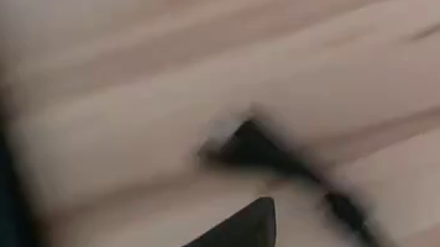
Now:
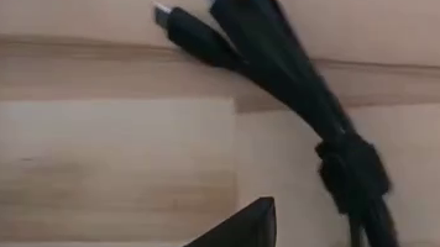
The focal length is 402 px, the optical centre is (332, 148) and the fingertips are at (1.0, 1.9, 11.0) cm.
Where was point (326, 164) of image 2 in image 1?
[338, 206]
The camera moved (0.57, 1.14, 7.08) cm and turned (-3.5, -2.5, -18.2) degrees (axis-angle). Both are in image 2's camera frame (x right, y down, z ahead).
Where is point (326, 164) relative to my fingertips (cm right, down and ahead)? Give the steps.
Match in image 1: (338, 206)
Lens distortion: small
Corrected for the turn = (338, 206) rotated by (3.5, 2.5, 18.2) degrees = (341, 183)
Shift in y = 183 - 164 = 19 px
Pixels from centre = 183 - 148 = 35 px
Depth = (focal length * move down - pixels from centre * move ahead) / shift = (402 * 1.14 - 35 * 7.08) / 19 = (458.28 - 247.8) / 19 = 210.48 / 19 = 11.1 cm
Right of the camera = (x - centre x) * depth / focal length = (326 - 332) * 11.1 / 402 = -0.2 cm
Down from the camera = (y - centre y) * depth / focal length = (164 - 148) * 11.1 / 402 = 0.4 cm
Offset = (right, down, depth) - fingertips = (-0.2, 0.4, 11.1) - (1.0, 1.9, 11.0) = (-1.2, -1.5, 0.1) cm
Is that point where the fingertips would close? maybe
